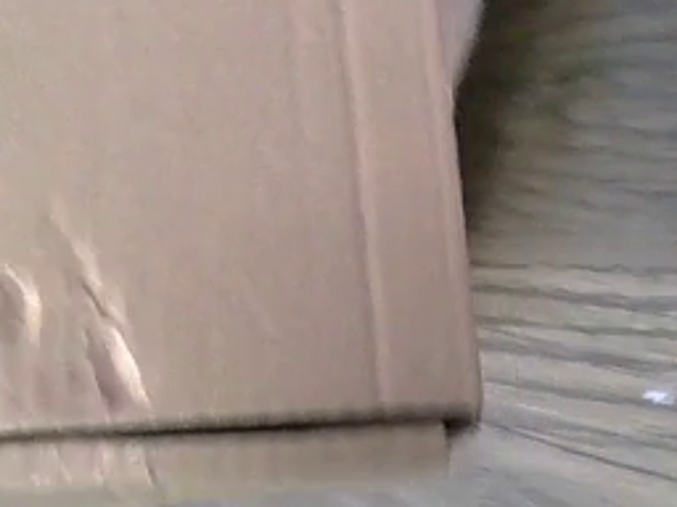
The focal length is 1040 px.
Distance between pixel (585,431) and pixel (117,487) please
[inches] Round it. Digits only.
8
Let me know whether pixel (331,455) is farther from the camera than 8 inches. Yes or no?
no
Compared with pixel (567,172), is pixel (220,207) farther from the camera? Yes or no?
no
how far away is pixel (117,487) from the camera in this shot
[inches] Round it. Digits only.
5
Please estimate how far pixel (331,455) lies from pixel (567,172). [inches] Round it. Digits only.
9
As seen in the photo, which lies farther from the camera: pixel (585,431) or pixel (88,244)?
pixel (585,431)
